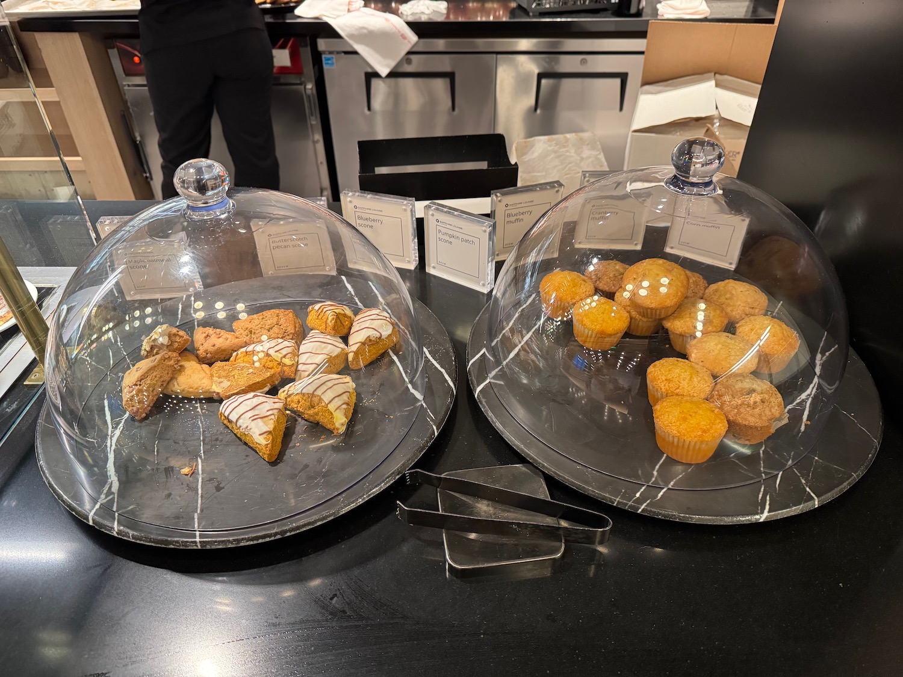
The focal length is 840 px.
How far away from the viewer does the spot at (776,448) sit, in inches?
31.0 inches.
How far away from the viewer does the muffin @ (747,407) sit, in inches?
30.4 inches.
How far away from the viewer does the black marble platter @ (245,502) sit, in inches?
29.2 inches.
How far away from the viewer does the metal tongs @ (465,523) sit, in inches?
28.7 inches.
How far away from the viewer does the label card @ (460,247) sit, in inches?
40.1 inches.
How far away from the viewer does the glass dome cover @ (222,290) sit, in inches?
35.9 inches.
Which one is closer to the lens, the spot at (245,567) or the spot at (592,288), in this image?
The spot at (245,567).
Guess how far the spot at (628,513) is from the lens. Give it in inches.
29.8 inches.
